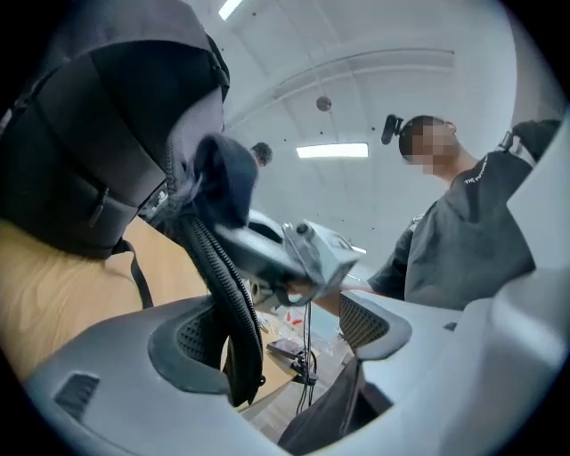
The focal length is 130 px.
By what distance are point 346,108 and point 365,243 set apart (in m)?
4.650

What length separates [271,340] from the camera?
0.408 metres

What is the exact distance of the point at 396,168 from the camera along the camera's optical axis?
214.2 cm

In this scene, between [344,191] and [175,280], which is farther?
[344,191]

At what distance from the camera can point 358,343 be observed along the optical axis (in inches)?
3.01

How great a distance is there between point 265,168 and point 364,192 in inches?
133.16

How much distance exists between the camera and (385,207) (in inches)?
121.22

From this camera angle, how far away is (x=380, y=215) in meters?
3.379

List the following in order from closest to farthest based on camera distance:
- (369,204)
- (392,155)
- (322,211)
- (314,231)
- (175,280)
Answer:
(314,231) < (175,280) < (392,155) < (369,204) < (322,211)

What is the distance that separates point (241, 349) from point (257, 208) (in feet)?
18.858

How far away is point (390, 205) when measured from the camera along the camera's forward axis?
2.909 m

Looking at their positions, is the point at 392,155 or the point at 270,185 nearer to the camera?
the point at 392,155

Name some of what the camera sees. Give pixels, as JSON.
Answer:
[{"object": "backpack", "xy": [99, 134]}]

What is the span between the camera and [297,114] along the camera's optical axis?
234.1cm

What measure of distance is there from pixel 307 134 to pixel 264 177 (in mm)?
2807

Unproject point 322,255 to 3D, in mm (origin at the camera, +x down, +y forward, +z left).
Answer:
(34, 161, -46)

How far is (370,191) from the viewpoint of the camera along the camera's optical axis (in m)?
2.984

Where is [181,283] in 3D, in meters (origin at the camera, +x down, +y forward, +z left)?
(0.185, 0.358, 0.343)
